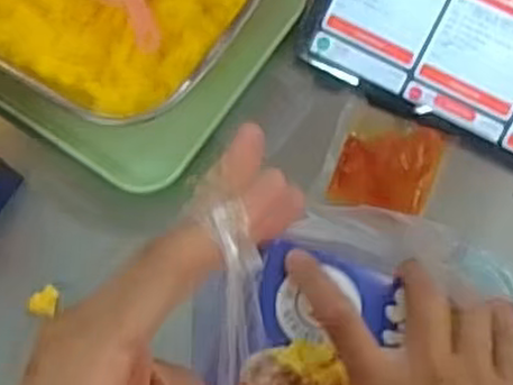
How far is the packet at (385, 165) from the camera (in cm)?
58.5
